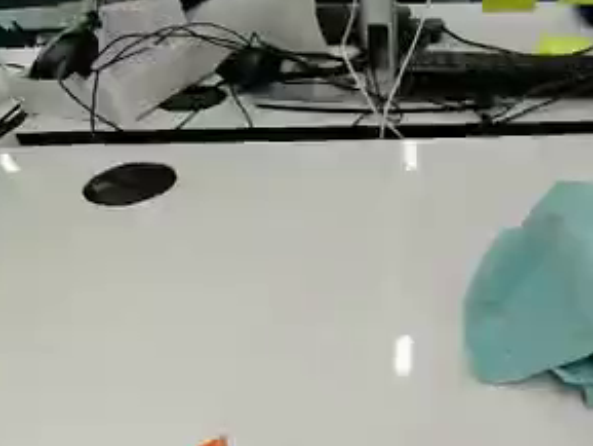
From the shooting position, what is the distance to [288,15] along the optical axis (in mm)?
774

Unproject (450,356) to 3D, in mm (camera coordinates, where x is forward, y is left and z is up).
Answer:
(296, -96, -83)

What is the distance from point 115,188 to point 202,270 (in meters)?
0.179

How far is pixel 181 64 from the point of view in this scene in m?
0.742

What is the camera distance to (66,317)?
0.391 metres

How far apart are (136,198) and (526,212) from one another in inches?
14.51

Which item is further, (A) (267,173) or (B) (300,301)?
(A) (267,173)

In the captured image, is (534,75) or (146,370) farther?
(534,75)

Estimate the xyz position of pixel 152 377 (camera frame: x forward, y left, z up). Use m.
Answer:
(0.325, 0.090, -0.098)

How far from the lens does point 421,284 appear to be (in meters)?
0.363

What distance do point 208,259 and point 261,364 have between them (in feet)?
0.443

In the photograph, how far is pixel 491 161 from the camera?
1.687 ft

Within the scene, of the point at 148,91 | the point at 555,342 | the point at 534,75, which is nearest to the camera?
the point at 555,342

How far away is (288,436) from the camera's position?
0.265 metres

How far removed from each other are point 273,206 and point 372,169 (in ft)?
0.369

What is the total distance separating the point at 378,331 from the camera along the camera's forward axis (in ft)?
1.075

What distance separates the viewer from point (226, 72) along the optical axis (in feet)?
2.417

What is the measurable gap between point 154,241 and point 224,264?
0.076 m

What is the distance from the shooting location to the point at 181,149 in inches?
24.39

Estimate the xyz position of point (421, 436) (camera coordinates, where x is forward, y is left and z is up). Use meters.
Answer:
(0.248, -0.066, -0.116)

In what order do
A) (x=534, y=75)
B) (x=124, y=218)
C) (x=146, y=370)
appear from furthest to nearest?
(x=534, y=75) > (x=124, y=218) > (x=146, y=370)

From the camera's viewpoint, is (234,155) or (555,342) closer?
(555,342)

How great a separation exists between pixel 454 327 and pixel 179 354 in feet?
0.605
